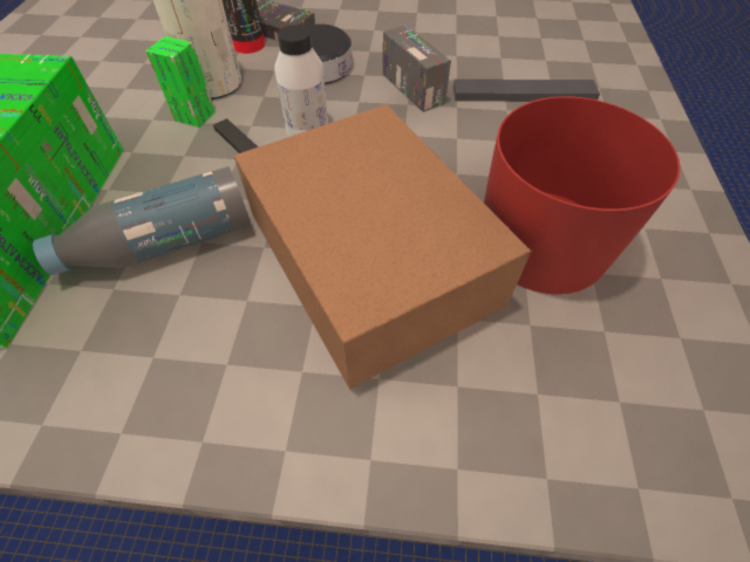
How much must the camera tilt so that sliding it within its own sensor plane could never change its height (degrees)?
35
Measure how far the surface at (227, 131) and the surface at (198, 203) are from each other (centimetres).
15.3
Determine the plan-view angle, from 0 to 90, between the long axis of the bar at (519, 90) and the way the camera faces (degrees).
89
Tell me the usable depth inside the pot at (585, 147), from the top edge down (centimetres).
9.4
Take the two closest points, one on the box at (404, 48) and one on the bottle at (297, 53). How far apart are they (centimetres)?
10.2
